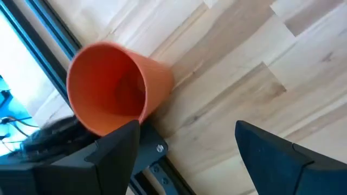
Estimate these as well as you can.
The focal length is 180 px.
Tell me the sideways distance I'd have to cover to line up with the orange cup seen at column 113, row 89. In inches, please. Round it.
3 inches left
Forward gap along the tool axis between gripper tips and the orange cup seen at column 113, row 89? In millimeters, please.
about 118 millimeters
